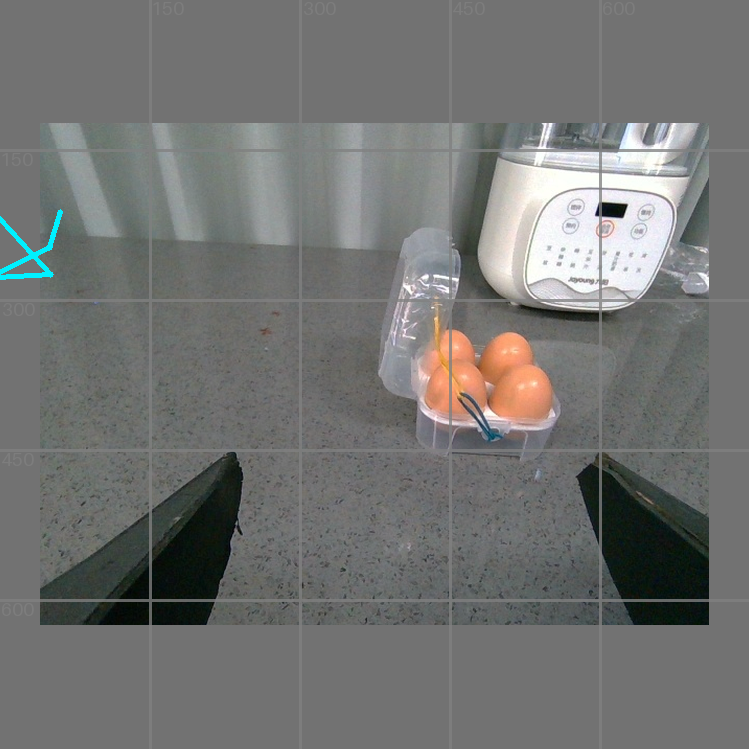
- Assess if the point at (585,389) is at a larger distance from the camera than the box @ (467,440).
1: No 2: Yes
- 2
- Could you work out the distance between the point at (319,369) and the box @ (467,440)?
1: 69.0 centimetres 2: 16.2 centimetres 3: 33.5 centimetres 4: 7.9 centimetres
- 2
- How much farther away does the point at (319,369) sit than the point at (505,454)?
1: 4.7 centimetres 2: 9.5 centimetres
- 2
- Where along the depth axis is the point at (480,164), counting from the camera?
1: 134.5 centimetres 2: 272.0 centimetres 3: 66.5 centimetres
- 3
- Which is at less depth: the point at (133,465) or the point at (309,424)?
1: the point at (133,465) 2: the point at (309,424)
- 1
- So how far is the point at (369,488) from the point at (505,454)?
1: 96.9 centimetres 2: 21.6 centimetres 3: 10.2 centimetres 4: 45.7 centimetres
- 3
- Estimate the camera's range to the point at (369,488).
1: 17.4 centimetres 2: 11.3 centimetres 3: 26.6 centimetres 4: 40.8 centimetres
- 3
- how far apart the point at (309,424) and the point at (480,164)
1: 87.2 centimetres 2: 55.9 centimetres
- 2
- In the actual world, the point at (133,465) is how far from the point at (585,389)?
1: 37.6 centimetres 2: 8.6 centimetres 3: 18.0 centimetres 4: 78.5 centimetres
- 1
